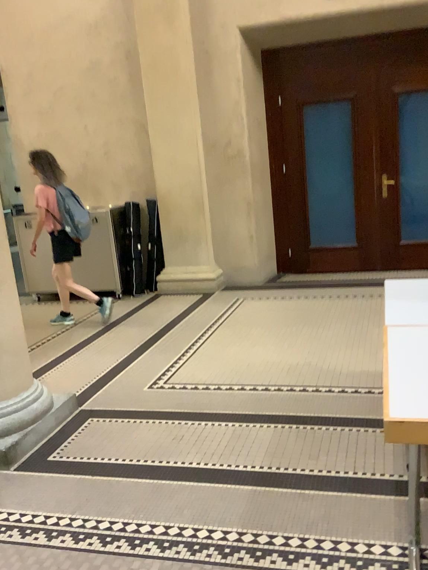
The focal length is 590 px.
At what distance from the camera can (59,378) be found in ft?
14.0

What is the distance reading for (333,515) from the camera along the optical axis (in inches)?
95.1

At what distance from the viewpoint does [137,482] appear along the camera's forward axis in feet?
9.26

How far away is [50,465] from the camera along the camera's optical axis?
305cm

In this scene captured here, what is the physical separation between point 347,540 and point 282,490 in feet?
1.38

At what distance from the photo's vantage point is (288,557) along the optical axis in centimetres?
220

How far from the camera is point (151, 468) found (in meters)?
2.94

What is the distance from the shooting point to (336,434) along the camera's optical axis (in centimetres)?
310

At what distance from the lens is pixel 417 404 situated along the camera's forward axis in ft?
5.58

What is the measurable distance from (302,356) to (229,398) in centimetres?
82

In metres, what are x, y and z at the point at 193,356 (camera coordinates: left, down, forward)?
(0.16, 0.54, 4.53)

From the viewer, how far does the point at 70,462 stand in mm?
3061

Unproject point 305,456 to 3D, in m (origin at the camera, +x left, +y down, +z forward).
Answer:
(-0.45, 0.84, 2.89)

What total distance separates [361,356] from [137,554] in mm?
2347

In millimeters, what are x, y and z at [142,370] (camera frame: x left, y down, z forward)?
(514, 620, 4326)
